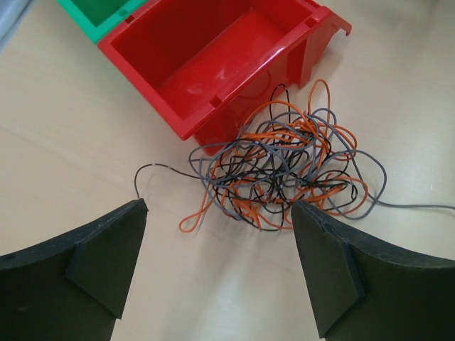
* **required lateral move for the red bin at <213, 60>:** left
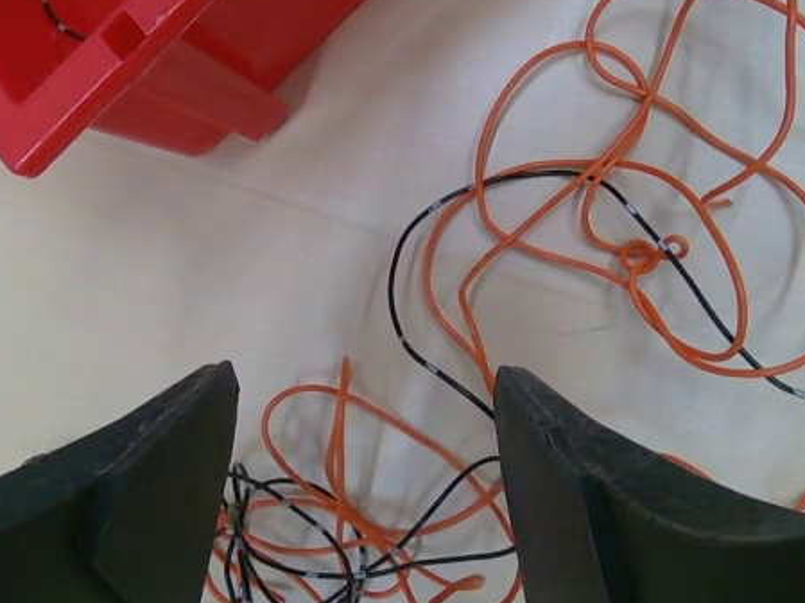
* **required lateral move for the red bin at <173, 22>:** left
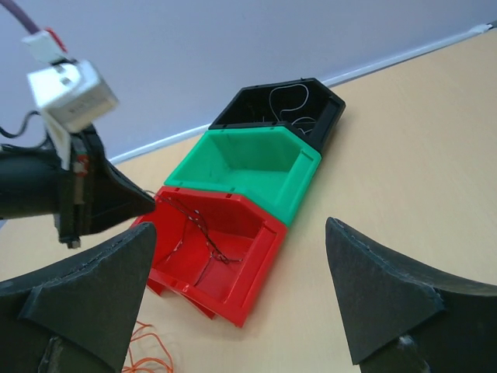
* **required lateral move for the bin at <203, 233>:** left
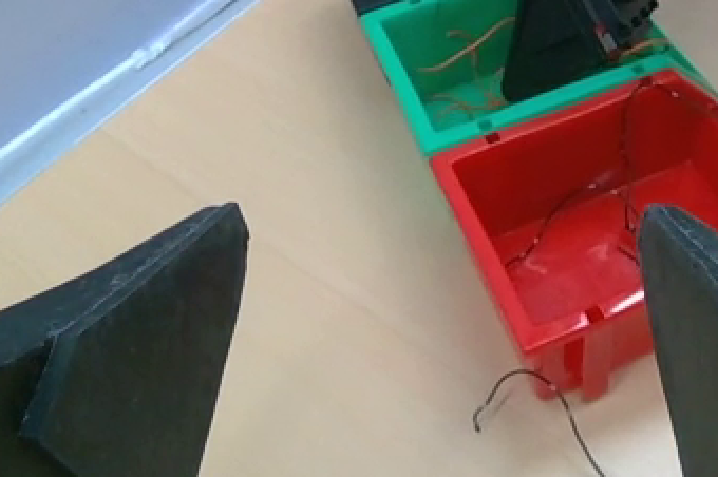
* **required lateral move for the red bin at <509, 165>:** right
